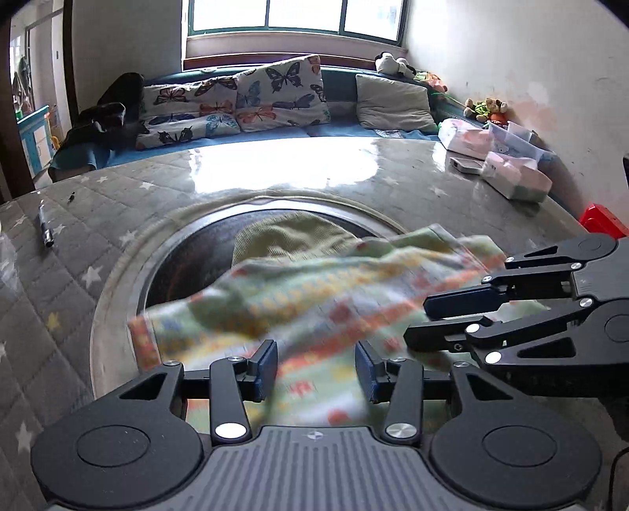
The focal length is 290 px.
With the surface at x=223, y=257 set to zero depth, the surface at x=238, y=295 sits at -0.058 m.
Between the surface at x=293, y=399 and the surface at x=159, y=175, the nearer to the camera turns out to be the surface at x=293, y=399.
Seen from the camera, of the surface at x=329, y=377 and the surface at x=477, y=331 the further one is the surface at x=329, y=377.
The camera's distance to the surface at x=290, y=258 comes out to 0.240 m.
